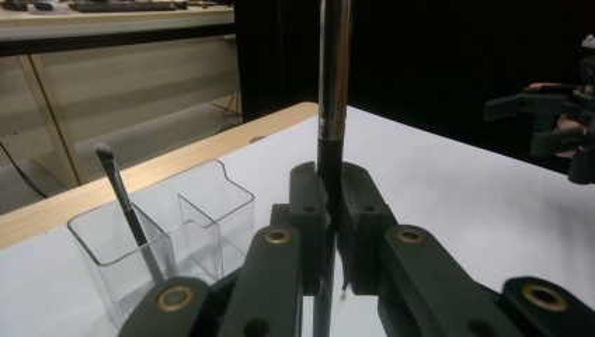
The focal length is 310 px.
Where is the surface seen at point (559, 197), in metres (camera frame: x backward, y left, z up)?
(-0.455, -0.394, -0.043)

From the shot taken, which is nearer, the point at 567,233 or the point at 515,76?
the point at 567,233

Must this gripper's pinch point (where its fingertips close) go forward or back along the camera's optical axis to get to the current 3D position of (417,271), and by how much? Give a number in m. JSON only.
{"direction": "back", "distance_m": 0.054}

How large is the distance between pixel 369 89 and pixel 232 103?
118.8cm

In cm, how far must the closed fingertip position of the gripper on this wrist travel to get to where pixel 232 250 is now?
18.8

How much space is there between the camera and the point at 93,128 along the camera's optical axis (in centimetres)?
136.4

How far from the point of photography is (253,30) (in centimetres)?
134.8

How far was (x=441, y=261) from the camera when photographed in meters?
0.06

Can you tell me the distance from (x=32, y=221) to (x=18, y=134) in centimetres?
107.4

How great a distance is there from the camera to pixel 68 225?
207 mm

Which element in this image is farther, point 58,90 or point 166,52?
point 166,52

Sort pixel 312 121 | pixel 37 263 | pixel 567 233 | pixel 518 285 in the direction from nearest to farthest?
pixel 518 285, pixel 37 263, pixel 567 233, pixel 312 121

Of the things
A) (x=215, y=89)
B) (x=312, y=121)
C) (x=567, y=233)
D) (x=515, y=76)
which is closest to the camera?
(x=567, y=233)

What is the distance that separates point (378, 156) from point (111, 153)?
0.41 m

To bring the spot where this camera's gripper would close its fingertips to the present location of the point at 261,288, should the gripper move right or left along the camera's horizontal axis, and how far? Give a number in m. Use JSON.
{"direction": "left", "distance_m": 0.016}

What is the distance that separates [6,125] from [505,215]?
1525 millimetres

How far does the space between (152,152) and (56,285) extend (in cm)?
160.2

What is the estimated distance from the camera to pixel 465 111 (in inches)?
38.77

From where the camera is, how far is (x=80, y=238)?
21.2 cm

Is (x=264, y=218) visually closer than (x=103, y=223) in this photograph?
No

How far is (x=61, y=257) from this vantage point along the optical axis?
0.996 feet

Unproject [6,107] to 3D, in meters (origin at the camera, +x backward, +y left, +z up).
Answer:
(-1.082, 1.044, 0.219)

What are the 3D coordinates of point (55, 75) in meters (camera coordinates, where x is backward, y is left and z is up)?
(-1.178, 0.948, 0.365)

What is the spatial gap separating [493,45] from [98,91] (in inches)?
59.23

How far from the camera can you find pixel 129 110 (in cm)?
147.0

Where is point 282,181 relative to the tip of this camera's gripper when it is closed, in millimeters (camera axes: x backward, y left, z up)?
(-332, 32, -12)

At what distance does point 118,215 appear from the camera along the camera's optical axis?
9.19 inches
